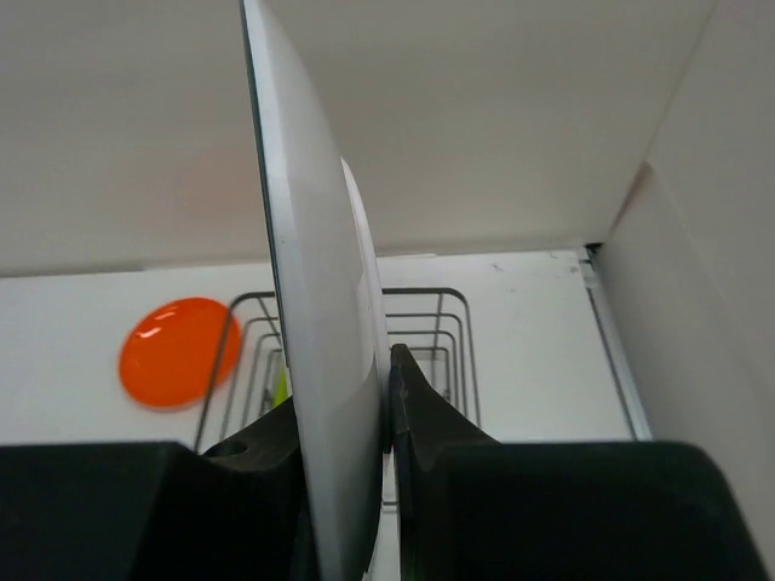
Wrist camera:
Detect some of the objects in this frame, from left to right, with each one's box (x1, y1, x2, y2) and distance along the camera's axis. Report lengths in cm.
- orange plate: [119, 298, 241, 408], 58.9 cm
- metal wire dish rack: [195, 287, 481, 511], 59.8 cm

